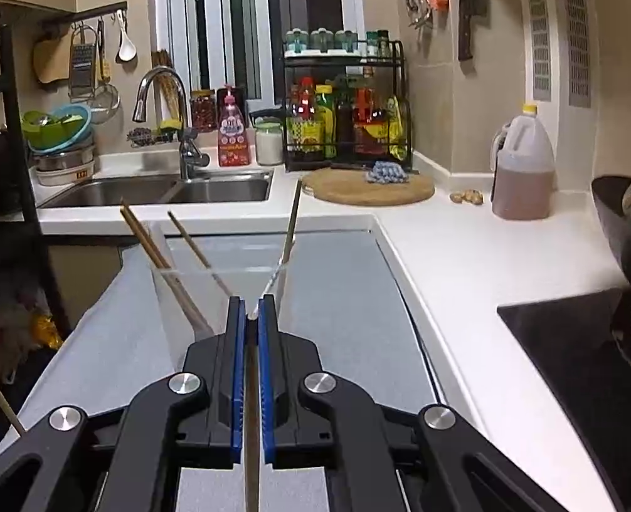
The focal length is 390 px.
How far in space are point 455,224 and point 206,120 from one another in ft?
3.08

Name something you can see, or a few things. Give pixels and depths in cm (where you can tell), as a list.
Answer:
- mat [345, 307]: 58.1 cm
- cup [201, 288]: 39.1 cm
- thin chopstick [252, 482]

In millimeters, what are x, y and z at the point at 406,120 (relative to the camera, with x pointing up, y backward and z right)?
(413, -1127, 295)

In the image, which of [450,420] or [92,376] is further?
[92,376]

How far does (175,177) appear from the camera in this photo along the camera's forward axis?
123.4 cm

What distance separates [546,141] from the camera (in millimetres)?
705

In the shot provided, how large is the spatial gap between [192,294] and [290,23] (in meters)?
1.21

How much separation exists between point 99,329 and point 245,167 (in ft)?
2.85

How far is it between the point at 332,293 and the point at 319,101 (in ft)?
2.48

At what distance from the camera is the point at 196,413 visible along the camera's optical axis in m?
0.08

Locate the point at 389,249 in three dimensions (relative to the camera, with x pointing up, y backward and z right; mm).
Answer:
(9, -673, 132)

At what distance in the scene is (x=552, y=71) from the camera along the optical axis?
0.70 m

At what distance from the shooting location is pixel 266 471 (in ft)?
1.06

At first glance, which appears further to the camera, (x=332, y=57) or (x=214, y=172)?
(x=214, y=172)

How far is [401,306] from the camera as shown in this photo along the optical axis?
0.58m

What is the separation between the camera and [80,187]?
1111 millimetres

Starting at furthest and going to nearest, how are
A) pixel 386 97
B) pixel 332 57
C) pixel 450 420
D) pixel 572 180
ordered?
pixel 386 97
pixel 332 57
pixel 572 180
pixel 450 420

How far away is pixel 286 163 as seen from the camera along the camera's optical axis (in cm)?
121.8
